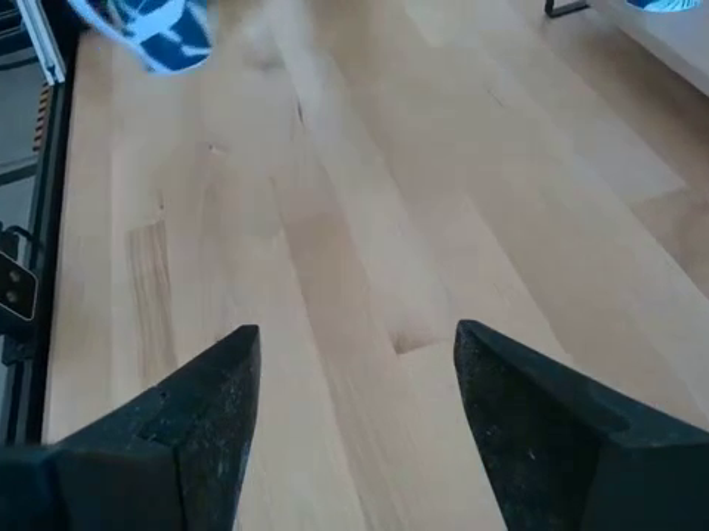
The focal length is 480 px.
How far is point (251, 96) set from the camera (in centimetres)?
46.7

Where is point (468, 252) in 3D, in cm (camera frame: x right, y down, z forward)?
(7.8, -0.9, 34.1)

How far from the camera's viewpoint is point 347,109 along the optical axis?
1.443 ft

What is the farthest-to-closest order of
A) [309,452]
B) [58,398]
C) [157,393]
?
[58,398] > [309,452] > [157,393]

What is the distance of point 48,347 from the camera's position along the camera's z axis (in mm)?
334

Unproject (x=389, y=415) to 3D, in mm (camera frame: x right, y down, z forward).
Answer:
(19, 88, 283)

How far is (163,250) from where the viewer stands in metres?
0.369

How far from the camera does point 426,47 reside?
18.91 inches

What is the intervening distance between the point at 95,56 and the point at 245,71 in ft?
0.696

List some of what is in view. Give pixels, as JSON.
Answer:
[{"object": "patterned mug", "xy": [149, 30]}]

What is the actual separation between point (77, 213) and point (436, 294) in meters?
0.316

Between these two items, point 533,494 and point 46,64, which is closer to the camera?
point 533,494

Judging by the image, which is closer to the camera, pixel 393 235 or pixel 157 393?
pixel 157 393

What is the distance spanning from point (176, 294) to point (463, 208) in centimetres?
22.1

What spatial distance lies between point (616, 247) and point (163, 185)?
1.167ft

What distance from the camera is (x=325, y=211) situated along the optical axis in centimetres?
37.4

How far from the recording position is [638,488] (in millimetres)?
60

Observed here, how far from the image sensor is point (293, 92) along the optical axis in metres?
0.463
